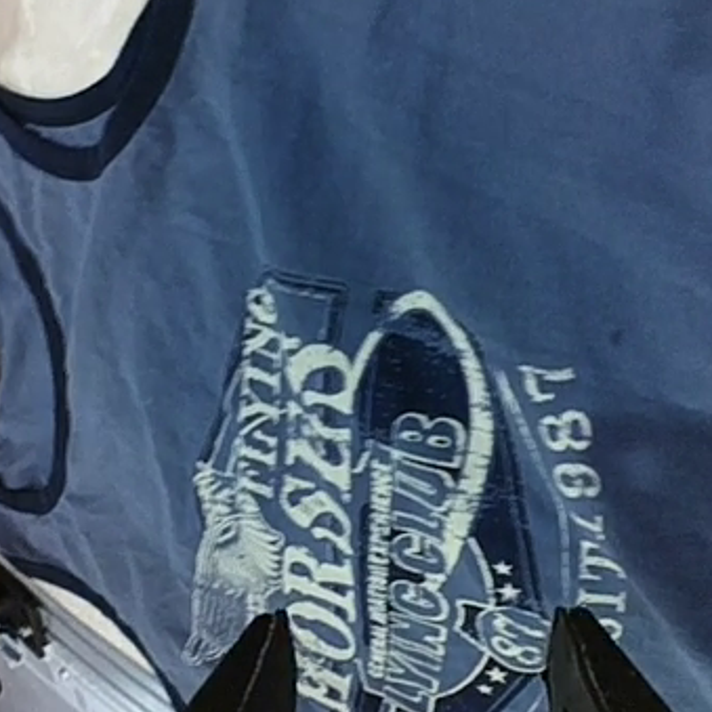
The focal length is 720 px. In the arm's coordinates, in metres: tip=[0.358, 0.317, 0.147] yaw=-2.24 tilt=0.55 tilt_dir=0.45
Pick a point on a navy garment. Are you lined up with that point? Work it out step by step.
Navy garment: at (515, 246)
Going straight down, the gripper lands at: (632, 367)
Gap right in the picture: about -0.039 m
Gap up in the picture: about 0.036 m
Picture right, in the arm's axes = (cos(yaw), sin(yaw)) = (cos(-2.24), sin(-2.24)) = (-0.620, -0.784)
Picture up, in the arm's axes = (-sin(yaw), cos(yaw)) = (0.784, -0.620)
Move = gap right * picture right + gap up * picture up = -0.039 * (-0.620, -0.784) + 0.036 * (0.784, -0.620) = (0.052, 0.008) m
New position = tip + move = (0.358, 0.317) + (0.052, 0.008) = (0.410, 0.325) m
Distance to move = sqrt(0.052^2 + 0.008^2) = 0.053 m
Lined up (within 0.02 m)? 0.053 >= 0.02, so no
